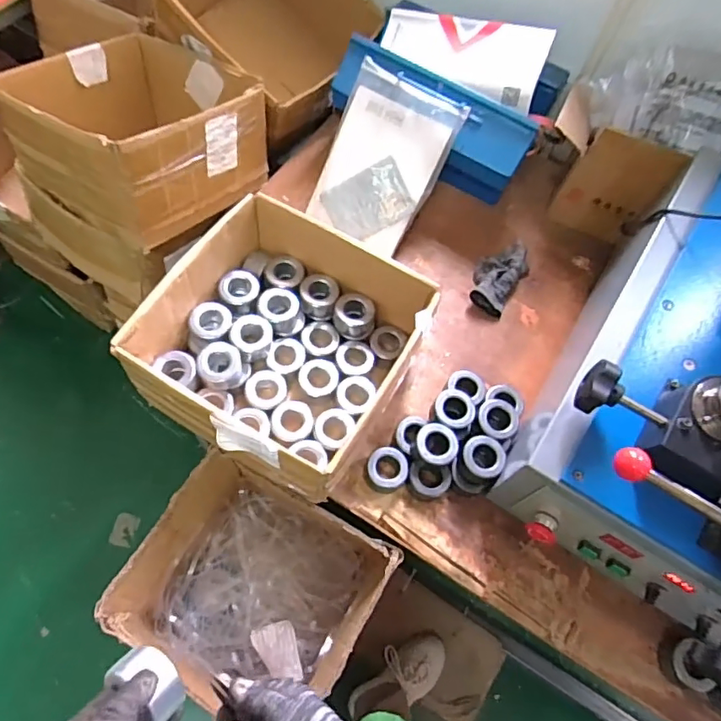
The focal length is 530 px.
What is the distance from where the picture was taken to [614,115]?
2.835 feet

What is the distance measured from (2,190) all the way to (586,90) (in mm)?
1287

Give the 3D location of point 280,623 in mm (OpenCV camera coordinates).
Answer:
(-128, 419, 821)

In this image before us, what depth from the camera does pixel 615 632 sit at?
72.8 centimetres

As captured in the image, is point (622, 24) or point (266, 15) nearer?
point (622, 24)

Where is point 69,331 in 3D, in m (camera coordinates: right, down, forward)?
(-0.819, -0.081, 1.453)

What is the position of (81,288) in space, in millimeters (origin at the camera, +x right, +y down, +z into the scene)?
(-673, -173, 1248)

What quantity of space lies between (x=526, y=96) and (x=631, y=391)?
50.7 cm

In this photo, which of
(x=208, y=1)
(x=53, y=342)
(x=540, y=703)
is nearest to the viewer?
(x=208, y=1)

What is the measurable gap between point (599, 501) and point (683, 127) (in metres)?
0.609

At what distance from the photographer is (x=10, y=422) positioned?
1383 mm

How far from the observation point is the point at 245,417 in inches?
30.02

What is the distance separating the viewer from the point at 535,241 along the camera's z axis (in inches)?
39.52

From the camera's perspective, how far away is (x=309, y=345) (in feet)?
2.699

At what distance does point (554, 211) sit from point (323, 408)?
0.582 m

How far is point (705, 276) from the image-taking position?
71.9 cm

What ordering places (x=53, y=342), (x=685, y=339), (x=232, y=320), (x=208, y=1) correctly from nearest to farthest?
(x=685, y=339) < (x=232, y=320) < (x=208, y=1) < (x=53, y=342)

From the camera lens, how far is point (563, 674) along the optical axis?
1.227 m

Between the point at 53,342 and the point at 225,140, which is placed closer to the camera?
the point at 225,140

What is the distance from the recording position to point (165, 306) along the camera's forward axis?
70.6 centimetres

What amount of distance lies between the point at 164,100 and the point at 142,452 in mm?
843

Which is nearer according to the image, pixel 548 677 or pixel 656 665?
pixel 656 665

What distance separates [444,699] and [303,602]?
0.551 metres
